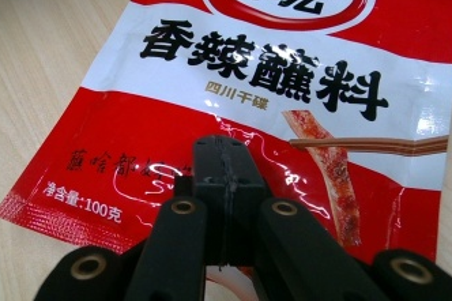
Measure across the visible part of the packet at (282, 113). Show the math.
True span ≈ 16.3 cm
Edge pixels: (68, 106), (450, 119)
Apparent span = √((450 - 68)² + (119 - 106)²) = 382 px
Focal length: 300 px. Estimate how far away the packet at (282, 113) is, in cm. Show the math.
Depth = focal length × true span / apparent span = 300 × 16.3 / 382 = 12.8 cm
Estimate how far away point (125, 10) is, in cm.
16.8
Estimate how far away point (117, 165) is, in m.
0.118
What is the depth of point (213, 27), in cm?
14.3
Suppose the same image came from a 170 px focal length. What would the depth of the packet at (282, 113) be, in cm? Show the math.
Depth = focal length × true span / apparent span = 170 × 16.3 / 382 = 7.3 cm
